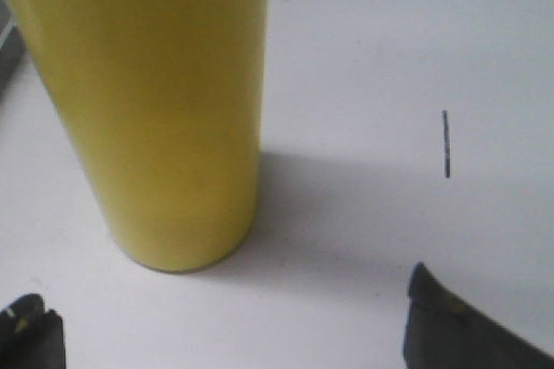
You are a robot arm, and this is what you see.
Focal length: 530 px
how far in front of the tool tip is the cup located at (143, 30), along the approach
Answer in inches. 0.6in
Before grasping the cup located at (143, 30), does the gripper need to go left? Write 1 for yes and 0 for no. 1
